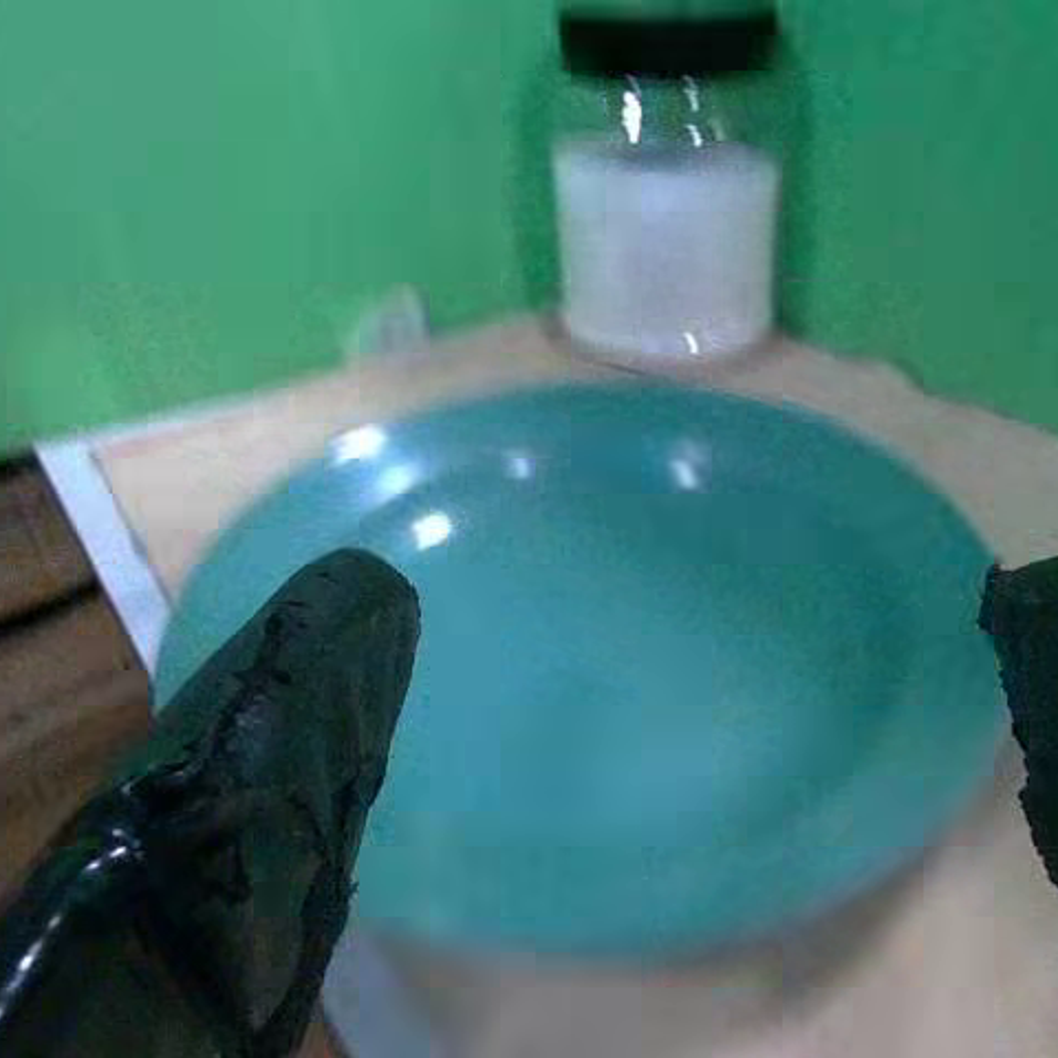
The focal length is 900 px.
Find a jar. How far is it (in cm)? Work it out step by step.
Location: (668, 155)
Edges: (556, 186), (779, 186)
Size in the image = 779 - 556 = 223 px
Actual size: about 10.0 cm
Distance = focal length * actual size / size in the image = 900 * 10.0 / 223 = 40.4 cm
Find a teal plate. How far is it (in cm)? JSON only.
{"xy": [702, 699], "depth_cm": 23.7}
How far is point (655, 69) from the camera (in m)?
0.352
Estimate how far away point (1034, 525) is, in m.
0.319
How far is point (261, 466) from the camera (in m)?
0.359
